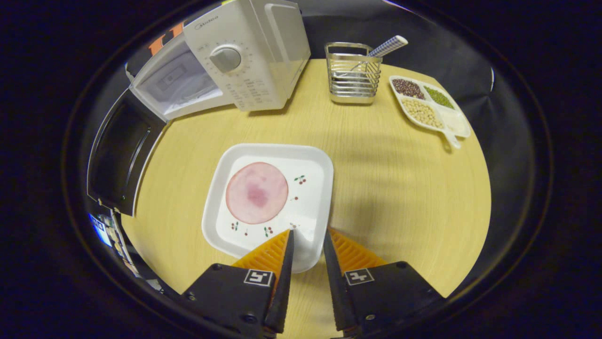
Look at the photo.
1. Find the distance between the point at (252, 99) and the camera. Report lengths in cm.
Looks like 19.2 cm.
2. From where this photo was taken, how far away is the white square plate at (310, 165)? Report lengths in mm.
The white square plate at (310, 165) sits about 181 mm away.
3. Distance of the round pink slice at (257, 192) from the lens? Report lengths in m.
I'd say 0.177 m.
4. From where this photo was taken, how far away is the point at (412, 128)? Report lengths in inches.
About 7.0 in from the camera.
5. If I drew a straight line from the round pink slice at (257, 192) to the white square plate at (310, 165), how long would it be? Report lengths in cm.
Around 7.6 cm.
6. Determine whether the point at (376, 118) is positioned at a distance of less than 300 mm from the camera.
Yep.
